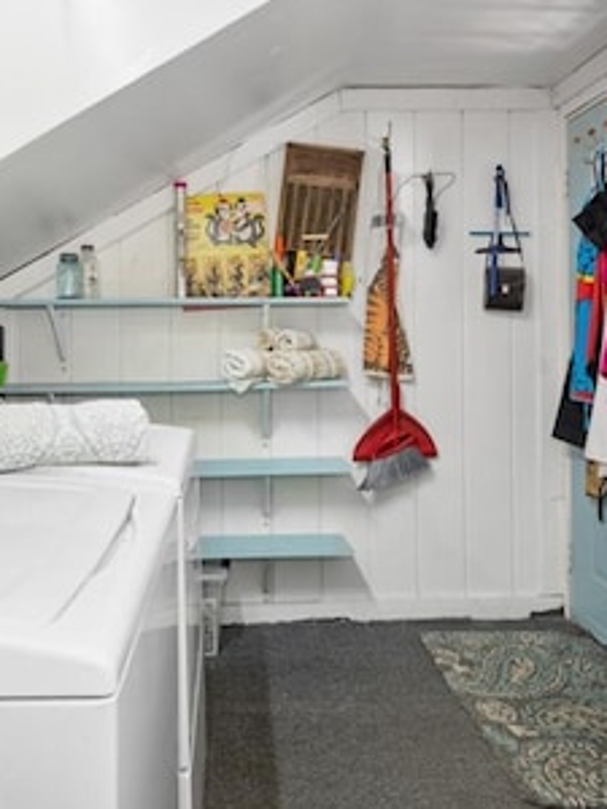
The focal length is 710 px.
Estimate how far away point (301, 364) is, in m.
2.809
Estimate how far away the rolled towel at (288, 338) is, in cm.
291.2
